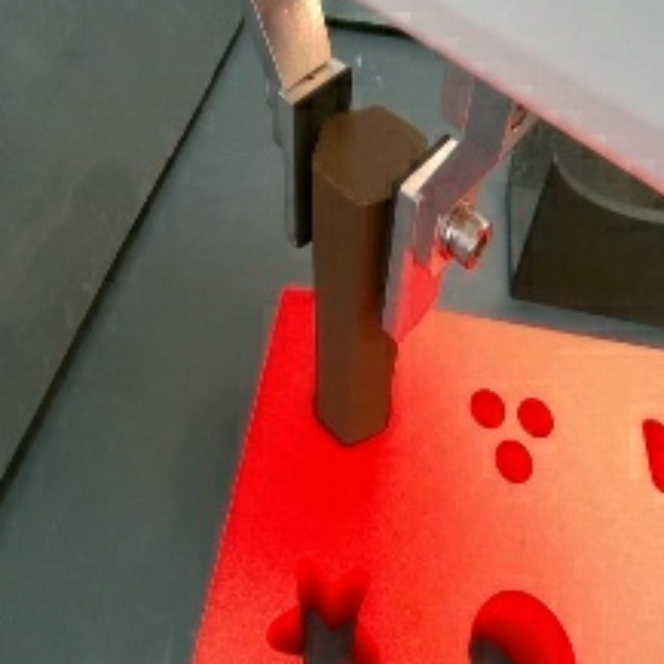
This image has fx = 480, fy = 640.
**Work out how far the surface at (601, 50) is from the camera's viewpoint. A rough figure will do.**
0.06 m

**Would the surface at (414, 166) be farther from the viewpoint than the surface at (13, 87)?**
No

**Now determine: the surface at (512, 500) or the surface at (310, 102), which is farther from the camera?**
The surface at (512, 500)

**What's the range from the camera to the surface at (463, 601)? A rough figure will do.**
0.17 m

